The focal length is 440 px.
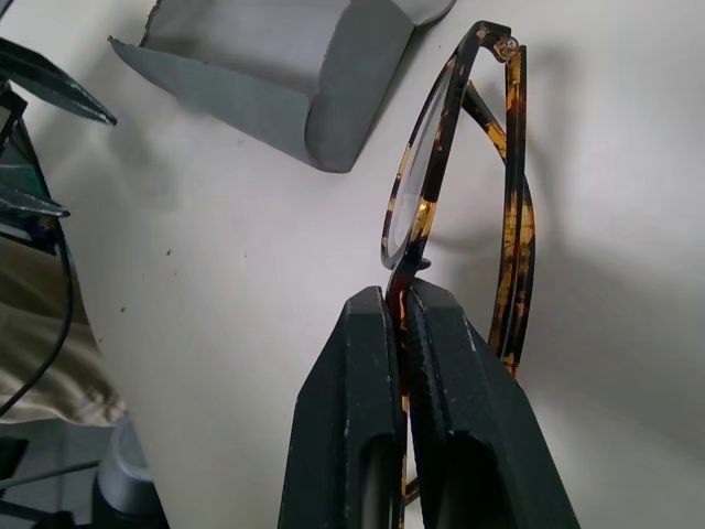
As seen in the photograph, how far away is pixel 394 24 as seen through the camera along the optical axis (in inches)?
5.93

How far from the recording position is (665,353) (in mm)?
90

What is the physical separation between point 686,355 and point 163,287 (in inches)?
7.39

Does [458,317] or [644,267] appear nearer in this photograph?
[458,317]

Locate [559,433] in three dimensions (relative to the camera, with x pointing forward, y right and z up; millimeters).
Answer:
(96, 47, -39)

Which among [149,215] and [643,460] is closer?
[643,460]

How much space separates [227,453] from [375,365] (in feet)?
0.34

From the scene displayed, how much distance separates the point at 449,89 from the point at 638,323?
66 mm

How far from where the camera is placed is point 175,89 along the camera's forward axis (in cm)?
21.0

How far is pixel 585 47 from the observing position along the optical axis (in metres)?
0.12

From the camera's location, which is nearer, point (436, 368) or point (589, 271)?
point (436, 368)

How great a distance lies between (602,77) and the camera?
11.3 centimetres

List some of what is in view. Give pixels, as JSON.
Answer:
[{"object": "glasses", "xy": [513, 198]}]

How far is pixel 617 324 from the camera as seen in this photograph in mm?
96

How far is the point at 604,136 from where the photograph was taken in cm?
10.9

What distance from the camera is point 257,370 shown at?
5.94 inches

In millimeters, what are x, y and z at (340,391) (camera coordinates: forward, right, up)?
(65, -1, -20)
